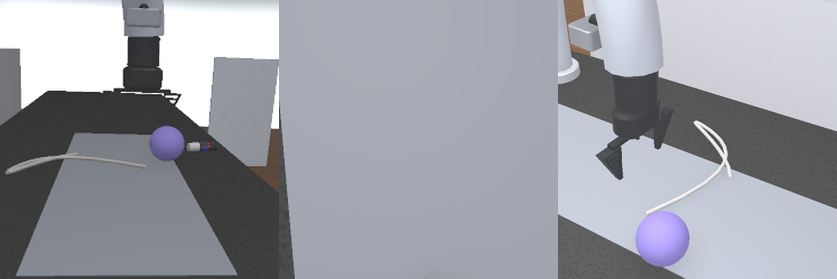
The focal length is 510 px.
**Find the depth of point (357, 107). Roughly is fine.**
~24 cm

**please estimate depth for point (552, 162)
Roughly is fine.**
~23 cm

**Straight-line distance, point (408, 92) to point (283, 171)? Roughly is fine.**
~7 cm

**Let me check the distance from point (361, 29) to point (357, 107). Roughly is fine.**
~4 cm

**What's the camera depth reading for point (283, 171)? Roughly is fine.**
~24 cm

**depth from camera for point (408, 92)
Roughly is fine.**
~24 cm

